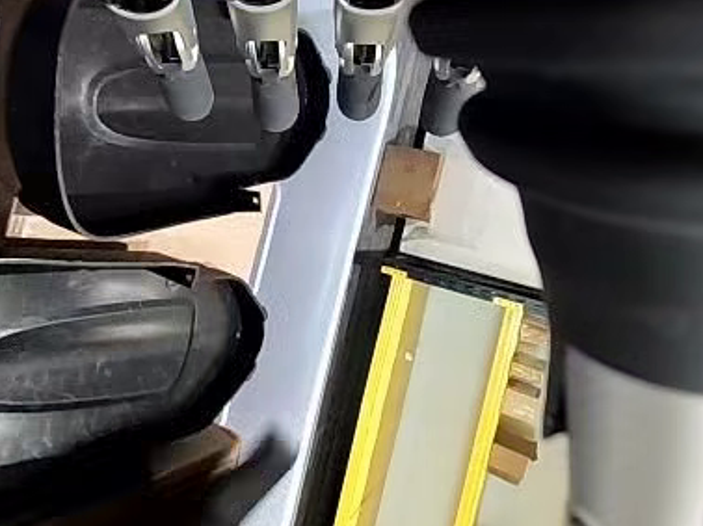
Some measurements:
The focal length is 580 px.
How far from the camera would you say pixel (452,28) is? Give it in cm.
6.4cm.
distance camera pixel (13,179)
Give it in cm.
26.0cm.
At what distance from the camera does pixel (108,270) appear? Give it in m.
About 0.317m.
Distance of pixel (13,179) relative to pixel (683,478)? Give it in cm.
Close to 28.2cm.
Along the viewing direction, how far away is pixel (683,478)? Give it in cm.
Estimated at 6.6cm.
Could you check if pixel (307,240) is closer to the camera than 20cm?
No.
